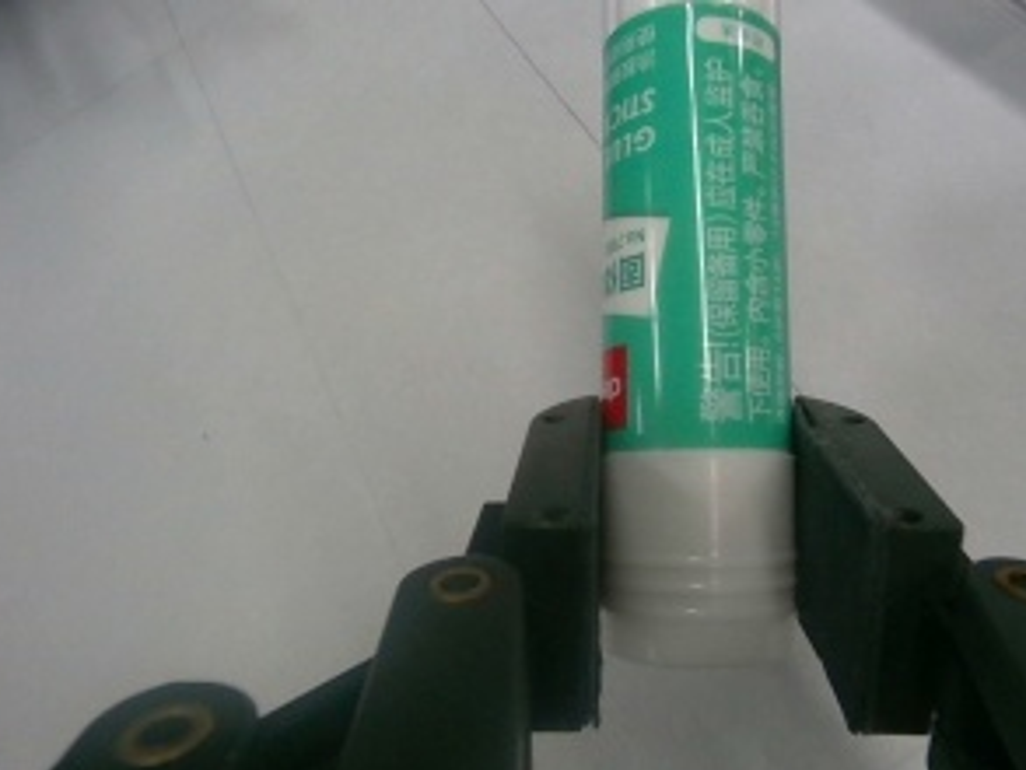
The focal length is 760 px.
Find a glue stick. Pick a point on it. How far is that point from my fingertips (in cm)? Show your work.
Where the fingertips would meet: at (689, 463), depth ~ 11.2 cm
Glue stick: at (698, 463), depth ~ 8.4 cm
Forward = object depth - fingertip depth = 8.4 - 11.2 = -2.8 cm
Right of the fingertips ~ -0.1 cm
Down from the fingertips ~ -0.2 cm
Distance = sqrt(forward**2 + right**2 + down**2) = sqrt((-2.8)**2 + (-0.1)**2 + (-0.2)**2) = 2.8 cm
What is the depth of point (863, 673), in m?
0.074
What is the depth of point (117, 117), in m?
0.261
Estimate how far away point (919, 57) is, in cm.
18.5
